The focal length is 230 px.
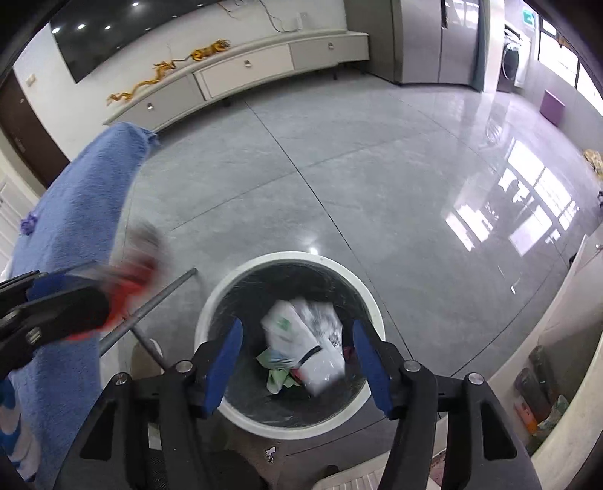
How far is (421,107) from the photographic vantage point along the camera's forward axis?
0.96m

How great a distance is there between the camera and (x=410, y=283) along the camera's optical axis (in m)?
0.55

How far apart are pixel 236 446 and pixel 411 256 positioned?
63.7cm

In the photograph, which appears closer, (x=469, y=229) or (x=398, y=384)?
(x=398, y=384)

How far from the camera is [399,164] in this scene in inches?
29.68

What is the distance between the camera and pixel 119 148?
10.26 inches

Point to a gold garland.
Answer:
(165, 70)

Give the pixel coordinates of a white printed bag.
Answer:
[305, 347]

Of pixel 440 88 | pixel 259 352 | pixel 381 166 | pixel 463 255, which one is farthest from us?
pixel 440 88

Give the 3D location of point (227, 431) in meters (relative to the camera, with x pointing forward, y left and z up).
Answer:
(0.414, 0.162, -0.388)

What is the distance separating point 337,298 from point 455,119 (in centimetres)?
130.7

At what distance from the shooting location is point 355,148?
828 millimetres

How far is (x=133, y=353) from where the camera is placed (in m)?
0.56

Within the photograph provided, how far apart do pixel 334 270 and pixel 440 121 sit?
1185mm

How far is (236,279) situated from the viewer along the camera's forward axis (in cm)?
32.7

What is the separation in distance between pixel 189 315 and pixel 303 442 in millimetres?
464

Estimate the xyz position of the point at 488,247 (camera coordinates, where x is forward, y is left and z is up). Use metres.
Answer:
(0.550, -0.608, 0.050)

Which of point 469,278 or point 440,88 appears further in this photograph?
point 440,88

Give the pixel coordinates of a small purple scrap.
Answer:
[28, 225]

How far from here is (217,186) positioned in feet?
2.79
